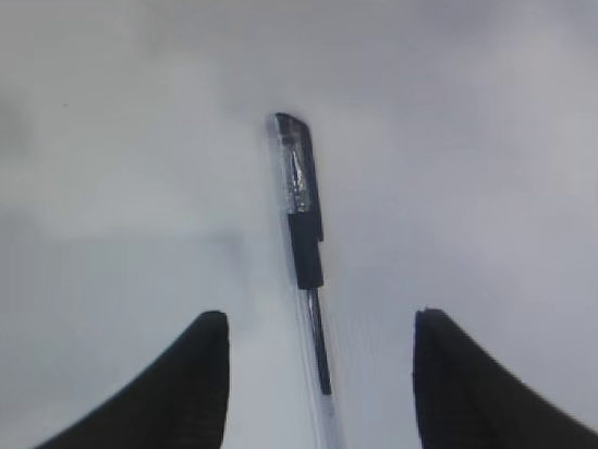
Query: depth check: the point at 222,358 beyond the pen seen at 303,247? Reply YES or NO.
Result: NO.
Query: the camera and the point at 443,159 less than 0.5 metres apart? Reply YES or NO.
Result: YES.
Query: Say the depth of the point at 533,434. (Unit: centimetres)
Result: Along the camera's viewing axis, the point at 533,434 is 7.2 centimetres out.
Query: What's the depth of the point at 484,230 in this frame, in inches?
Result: The estimated depth of the point at 484,230 from the camera is 8.3 inches.
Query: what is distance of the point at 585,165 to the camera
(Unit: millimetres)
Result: From the lens, the point at 585,165 is about 209 millimetres away.
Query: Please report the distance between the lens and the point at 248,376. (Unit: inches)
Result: Measured from the camera, the point at 248,376 is 8.3 inches away.
